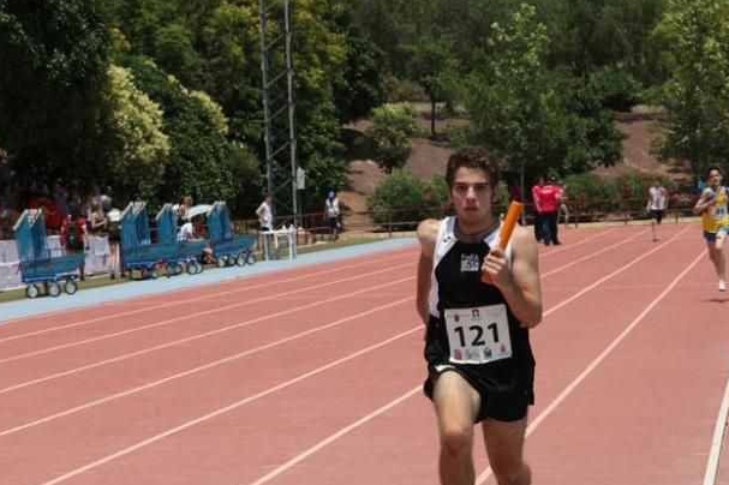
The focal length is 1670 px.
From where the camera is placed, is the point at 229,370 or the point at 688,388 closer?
the point at 688,388

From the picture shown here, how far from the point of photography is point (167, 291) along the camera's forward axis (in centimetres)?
3252

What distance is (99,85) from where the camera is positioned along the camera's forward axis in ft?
156

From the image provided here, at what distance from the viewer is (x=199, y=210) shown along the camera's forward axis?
40.9m

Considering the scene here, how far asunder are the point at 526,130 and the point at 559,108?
4088 millimetres

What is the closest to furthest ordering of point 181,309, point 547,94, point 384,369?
point 384,369
point 181,309
point 547,94

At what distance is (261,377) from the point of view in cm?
1627

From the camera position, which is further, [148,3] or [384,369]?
[148,3]

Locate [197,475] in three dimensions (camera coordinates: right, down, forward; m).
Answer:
(-1.05, 1.48, 10.59)

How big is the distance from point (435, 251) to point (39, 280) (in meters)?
25.2

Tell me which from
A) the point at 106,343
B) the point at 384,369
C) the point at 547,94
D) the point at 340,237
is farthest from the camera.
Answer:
the point at 547,94

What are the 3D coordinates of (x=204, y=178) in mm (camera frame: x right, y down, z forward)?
(-5299, -2131, 55899)

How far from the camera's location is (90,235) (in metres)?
39.1

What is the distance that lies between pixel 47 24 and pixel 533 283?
39327 millimetres

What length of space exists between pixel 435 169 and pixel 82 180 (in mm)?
28860

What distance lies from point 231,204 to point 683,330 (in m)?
44.1

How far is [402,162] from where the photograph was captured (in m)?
74.8

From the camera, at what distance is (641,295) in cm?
2501

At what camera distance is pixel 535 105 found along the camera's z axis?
6803 centimetres

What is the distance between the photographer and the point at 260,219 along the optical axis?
46503 mm

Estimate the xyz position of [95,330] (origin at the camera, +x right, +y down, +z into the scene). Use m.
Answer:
(-3.72, 1.22, 23.32)

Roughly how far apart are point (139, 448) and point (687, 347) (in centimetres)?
736

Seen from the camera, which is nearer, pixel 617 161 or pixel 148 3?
pixel 148 3
